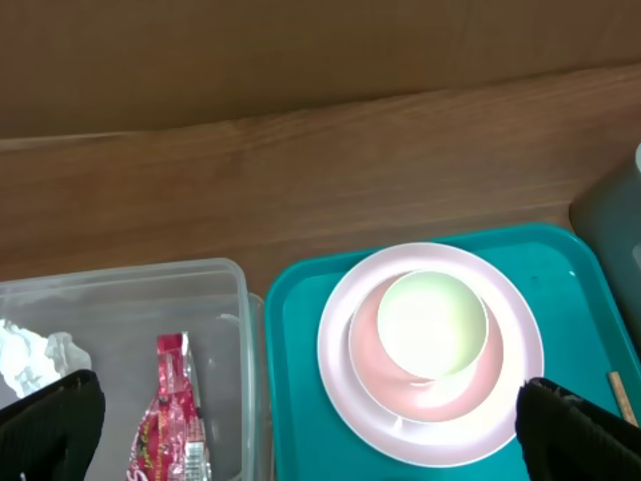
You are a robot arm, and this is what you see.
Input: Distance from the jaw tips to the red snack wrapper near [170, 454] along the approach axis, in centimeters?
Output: It's 17.2 cm.
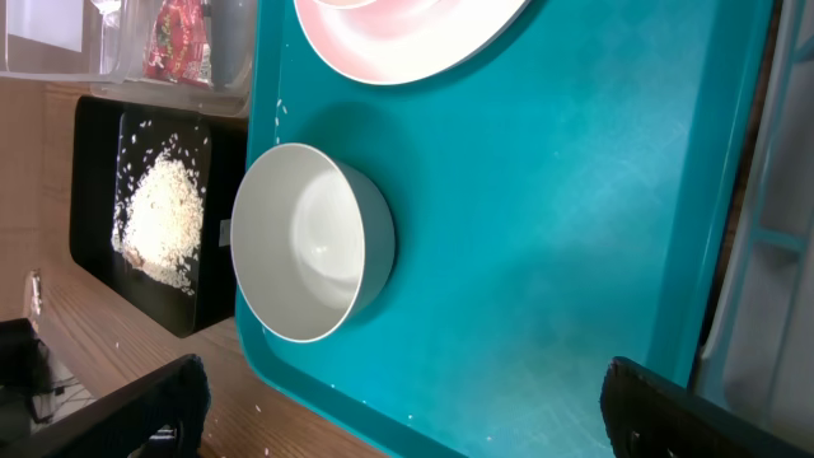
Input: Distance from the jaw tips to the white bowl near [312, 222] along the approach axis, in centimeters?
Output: It's 20.1 cm.
